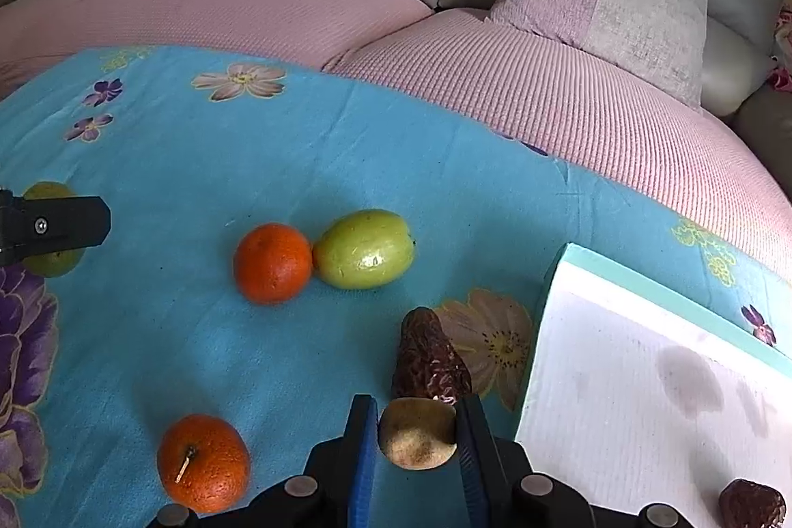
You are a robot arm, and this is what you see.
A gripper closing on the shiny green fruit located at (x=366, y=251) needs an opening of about 4.8 cm.
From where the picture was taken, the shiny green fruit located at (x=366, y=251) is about 19.2 cm away.
